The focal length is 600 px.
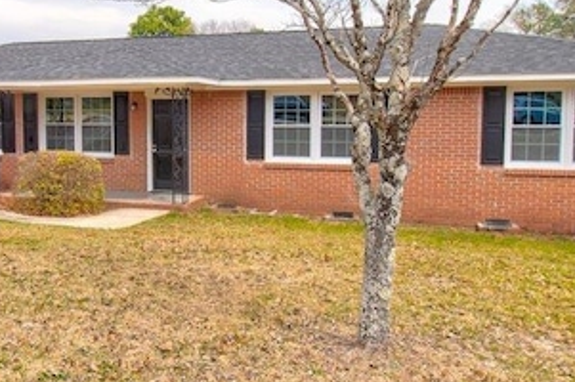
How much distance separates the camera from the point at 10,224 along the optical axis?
9.54m

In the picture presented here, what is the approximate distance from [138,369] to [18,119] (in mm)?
10630

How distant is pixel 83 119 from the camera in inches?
513

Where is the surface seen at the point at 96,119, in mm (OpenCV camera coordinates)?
(-4333, -1626, 12991)

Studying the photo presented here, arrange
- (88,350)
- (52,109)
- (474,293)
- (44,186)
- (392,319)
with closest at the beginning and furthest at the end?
1. (88,350)
2. (392,319)
3. (474,293)
4. (44,186)
5. (52,109)

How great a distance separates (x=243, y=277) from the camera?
692cm

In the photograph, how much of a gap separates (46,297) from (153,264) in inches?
67.6

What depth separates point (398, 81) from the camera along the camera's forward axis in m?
4.45

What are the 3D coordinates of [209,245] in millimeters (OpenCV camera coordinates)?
(-1160, 782, 8583)

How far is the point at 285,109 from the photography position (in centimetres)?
1185

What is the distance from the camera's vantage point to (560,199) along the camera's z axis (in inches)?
434

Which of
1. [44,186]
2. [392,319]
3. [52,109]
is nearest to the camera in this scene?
[392,319]

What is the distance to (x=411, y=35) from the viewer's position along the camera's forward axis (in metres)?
4.56

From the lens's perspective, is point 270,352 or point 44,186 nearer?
point 270,352

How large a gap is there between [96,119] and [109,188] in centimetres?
159

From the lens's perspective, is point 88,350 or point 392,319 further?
point 392,319

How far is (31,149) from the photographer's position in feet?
42.9

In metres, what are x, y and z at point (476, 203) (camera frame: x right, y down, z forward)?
(3.24, 0.21, 11.32)

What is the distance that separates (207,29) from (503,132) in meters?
24.7

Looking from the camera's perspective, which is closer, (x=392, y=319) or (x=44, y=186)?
(x=392, y=319)

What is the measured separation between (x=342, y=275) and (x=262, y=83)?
16.9ft

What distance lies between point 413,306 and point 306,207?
5.80 meters

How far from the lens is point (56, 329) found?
4872 millimetres
